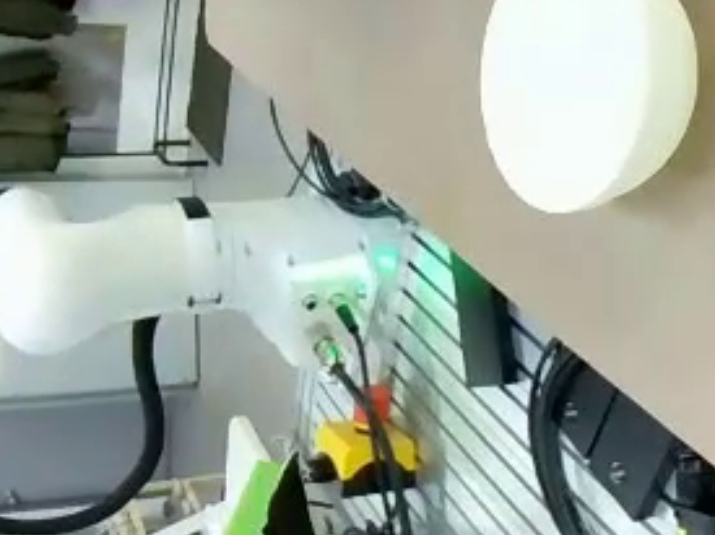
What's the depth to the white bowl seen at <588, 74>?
Approximately 34.7 cm.

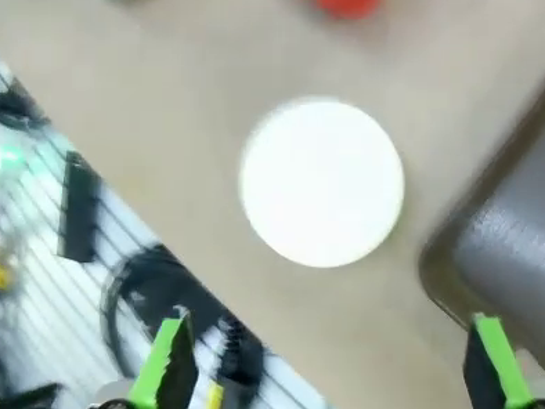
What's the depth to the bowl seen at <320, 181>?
Approximately 34.5 cm.

